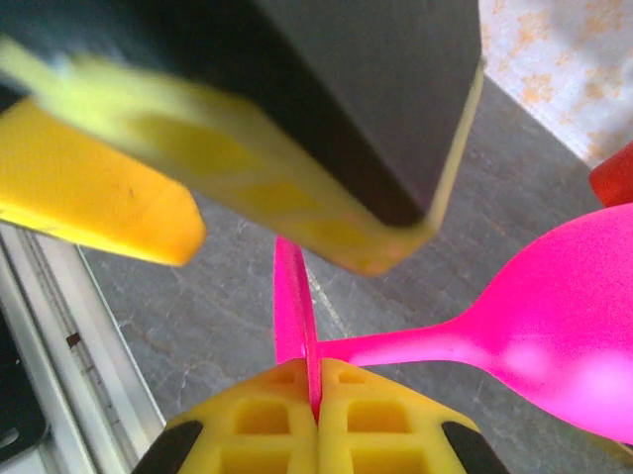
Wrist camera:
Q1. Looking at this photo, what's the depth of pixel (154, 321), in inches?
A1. Roughly 10.4 in.

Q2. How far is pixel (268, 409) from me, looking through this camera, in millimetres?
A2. It's 72 mm away.

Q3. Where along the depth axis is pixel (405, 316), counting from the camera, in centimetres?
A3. About 33.4 cm.

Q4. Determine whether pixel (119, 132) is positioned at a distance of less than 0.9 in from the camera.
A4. no

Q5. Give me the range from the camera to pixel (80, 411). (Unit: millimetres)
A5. Maybe 227 mm.

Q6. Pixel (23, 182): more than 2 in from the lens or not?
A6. yes

